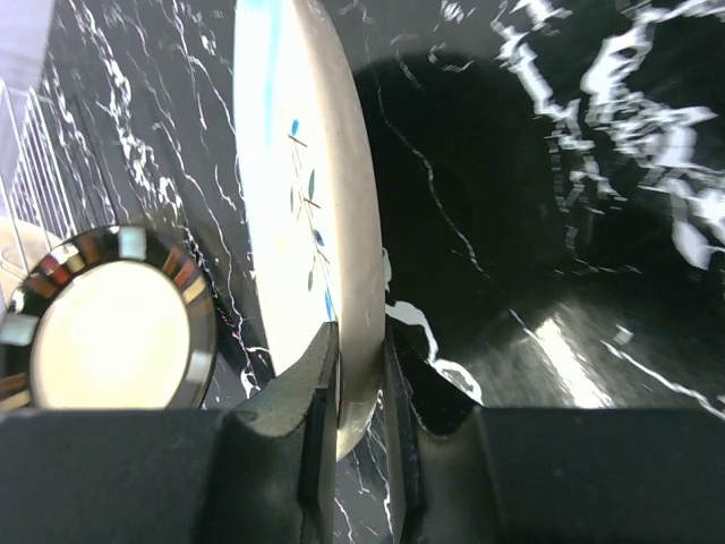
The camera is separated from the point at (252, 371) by 34.6 centimetres.
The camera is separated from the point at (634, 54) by 15.1 centimetres.
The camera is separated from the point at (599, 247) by 16.8 centimetres.
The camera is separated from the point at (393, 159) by 22.5 centimetres.
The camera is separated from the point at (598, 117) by 16.1 centimetres.
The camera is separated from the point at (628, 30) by 15.1 centimetres.
